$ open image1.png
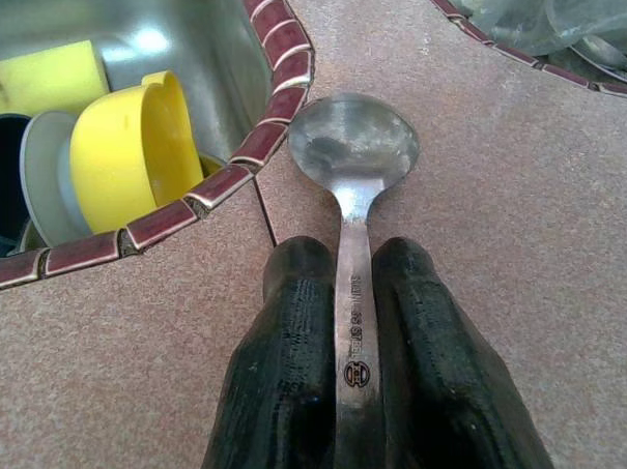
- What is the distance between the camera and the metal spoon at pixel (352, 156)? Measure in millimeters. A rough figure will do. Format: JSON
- {"answer_mm": 124}
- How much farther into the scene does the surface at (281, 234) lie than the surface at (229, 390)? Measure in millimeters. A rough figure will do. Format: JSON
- {"answer_mm": 52}
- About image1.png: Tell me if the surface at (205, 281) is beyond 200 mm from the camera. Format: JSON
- {"answer": false}
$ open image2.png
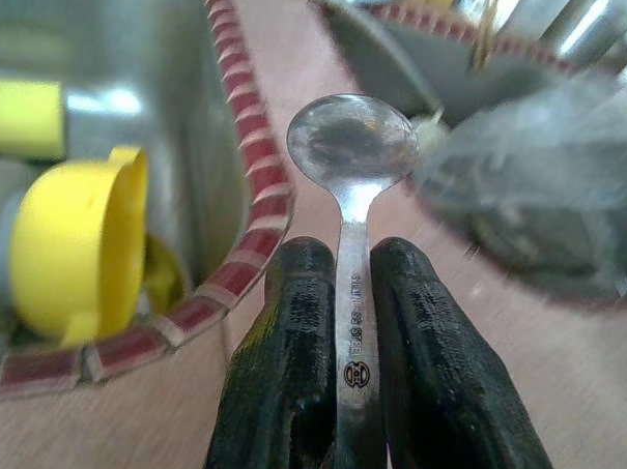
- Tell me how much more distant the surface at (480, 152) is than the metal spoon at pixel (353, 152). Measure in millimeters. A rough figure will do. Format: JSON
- {"answer_mm": 329}
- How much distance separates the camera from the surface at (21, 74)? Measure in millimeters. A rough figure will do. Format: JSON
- {"answer_mm": 350}
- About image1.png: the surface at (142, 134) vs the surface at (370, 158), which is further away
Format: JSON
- {"answer": "surface at (142, 134)"}
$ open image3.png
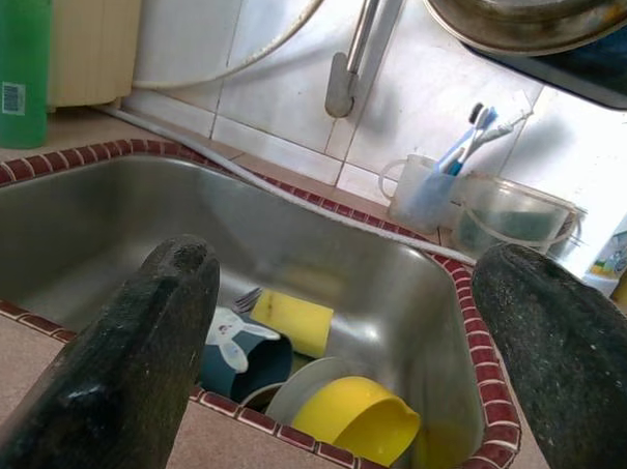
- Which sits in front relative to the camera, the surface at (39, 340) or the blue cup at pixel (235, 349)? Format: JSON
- {"answer": "surface at (39, 340)"}
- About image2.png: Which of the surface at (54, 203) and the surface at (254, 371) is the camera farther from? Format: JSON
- {"answer": "surface at (54, 203)"}
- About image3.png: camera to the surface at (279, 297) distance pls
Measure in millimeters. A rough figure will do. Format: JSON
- {"answer_mm": 516}
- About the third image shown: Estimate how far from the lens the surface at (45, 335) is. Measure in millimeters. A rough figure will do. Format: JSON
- {"answer_mm": 202}
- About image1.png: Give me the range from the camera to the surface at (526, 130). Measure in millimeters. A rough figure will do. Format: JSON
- {"answer_mm": 139}
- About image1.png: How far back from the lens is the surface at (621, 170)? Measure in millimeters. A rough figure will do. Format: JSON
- {"answer_mm": 131}
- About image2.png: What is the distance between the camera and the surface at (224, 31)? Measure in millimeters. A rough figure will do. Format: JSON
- {"answer_mm": 275}
